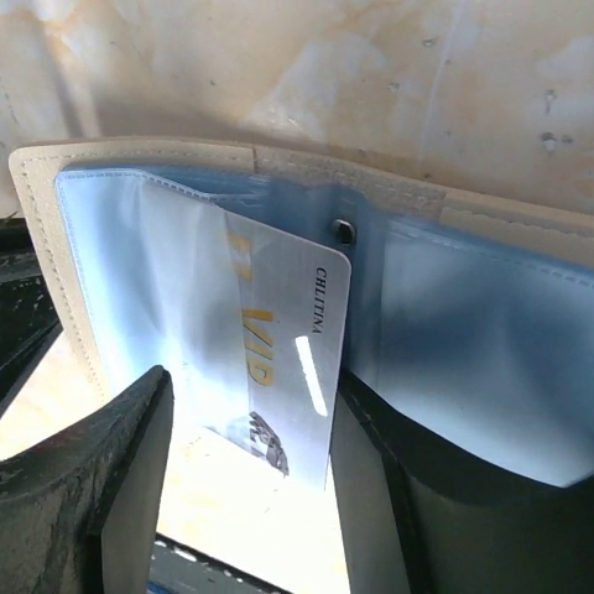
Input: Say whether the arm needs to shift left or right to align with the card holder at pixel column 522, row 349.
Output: Right
